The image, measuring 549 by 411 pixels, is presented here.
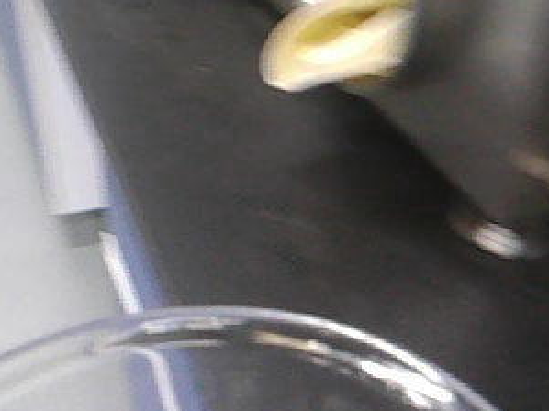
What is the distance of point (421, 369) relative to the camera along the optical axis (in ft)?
0.387

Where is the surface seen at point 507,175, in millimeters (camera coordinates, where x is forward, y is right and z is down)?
(484, 120, -15)

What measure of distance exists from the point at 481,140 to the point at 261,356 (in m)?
0.398

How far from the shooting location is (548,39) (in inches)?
17.06

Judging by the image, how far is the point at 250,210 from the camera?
1.845 ft

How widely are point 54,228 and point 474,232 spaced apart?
1360 millimetres

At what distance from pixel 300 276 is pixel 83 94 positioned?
0.257 metres

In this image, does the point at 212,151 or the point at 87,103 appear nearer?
the point at 212,151

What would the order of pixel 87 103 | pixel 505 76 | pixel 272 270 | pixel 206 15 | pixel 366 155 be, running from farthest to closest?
pixel 206 15, pixel 87 103, pixel 366 155, pixel 272 270, pixel 505 76

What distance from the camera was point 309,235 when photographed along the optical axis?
543 mm

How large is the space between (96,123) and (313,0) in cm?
17.6

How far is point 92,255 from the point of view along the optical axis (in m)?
1.709

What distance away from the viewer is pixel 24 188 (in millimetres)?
1883

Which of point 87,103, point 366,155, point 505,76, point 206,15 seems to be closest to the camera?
point 505,76

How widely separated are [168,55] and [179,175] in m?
0.163

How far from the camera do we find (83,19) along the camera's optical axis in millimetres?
781

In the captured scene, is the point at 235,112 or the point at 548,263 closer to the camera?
the point at 548,263

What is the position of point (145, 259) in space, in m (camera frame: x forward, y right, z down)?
(0.521, -0.075, 0.031)

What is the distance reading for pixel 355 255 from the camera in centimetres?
52.8

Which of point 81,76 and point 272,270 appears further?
point 81,76

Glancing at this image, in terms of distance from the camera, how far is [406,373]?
11.4 centimetres

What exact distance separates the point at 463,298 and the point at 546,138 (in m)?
0.096

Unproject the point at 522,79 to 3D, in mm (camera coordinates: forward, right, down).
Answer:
(451, 118, -60)
